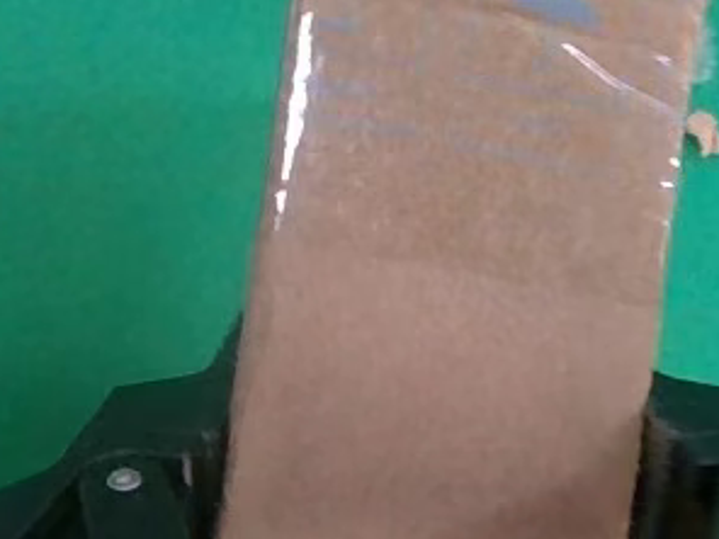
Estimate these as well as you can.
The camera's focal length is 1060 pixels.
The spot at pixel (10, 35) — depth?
The spot at pixel (10, 35) has a depth from the camera of 374 millimeters.

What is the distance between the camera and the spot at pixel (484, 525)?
From the viewpoint of this photo, the spot at pixel (484, 525) is 128 millimeters away.

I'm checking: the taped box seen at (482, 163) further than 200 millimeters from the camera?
no

